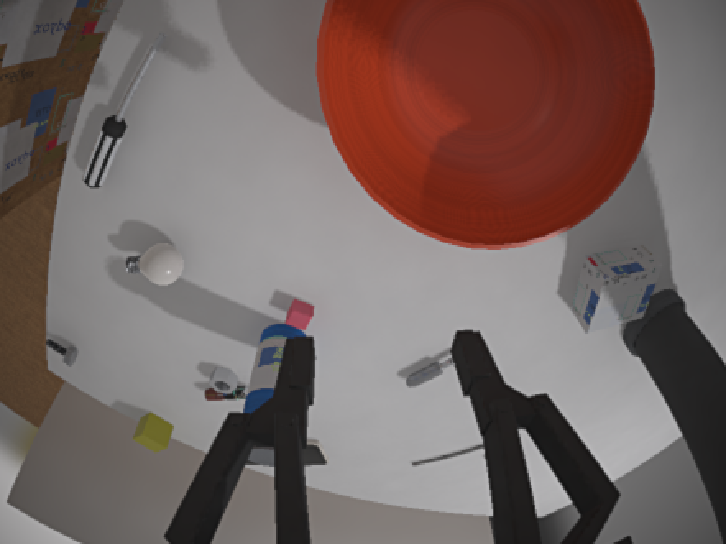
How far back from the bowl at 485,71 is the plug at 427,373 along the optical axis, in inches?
5.6 inches
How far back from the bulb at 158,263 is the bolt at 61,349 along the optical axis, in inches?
3.2 inches
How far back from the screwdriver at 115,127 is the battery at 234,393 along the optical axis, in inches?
6.3 inches
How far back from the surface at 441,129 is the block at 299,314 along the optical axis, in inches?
2.7 inches
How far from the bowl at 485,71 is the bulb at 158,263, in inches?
9.8 inches
